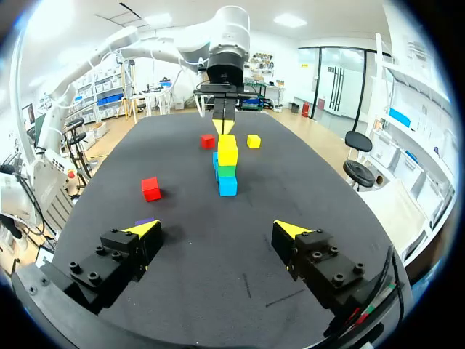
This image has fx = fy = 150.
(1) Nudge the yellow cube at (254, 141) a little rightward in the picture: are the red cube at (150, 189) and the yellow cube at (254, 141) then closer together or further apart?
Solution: further apart
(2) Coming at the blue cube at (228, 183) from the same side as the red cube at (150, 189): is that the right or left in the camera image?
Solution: left
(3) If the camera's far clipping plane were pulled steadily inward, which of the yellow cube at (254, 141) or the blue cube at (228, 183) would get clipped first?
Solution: the yellow cube
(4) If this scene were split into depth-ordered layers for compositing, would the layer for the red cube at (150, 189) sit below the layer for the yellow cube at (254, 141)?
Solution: no
